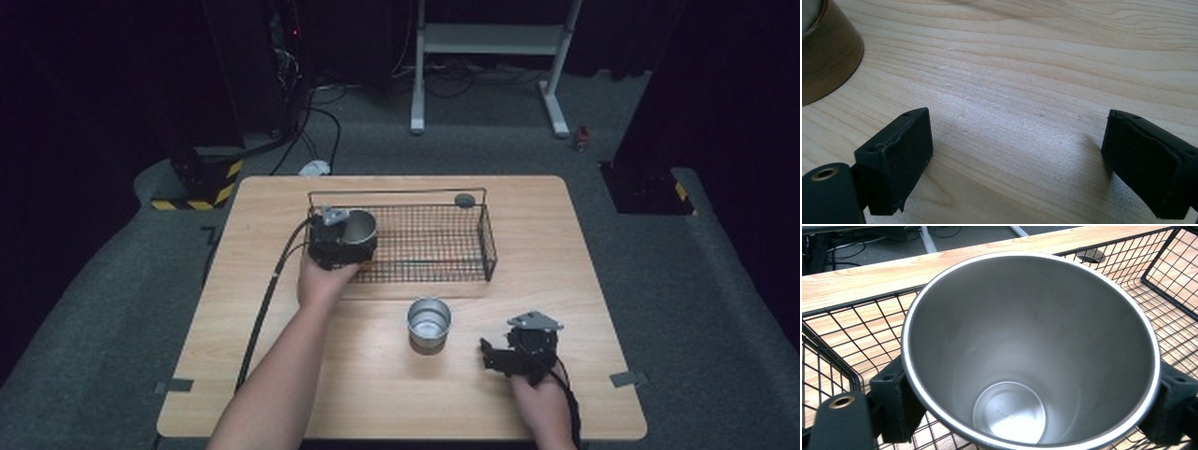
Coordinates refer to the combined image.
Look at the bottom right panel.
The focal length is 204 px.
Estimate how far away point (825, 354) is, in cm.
13.9
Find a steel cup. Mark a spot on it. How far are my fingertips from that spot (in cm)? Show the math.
Where the fingertips would meet: pixel (1017, 351), depth ≈ 11.4 cm
Steel cup: pixel (1031, 352), depth ≈ 12.4 cm
Ahead = object depth − fingertip depth = 12.4 − 11.4 = 1.0 cm
Right of the fingertips ≈ 0.9 cm
Down from the fingertips ≈ 0.1 cm
Total distance = √(ahead² + right² + down²) = √(1.0² + 0.9² + 0.1²) = 1.3 cm
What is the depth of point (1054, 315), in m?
0.100
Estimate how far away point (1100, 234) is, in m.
0.365
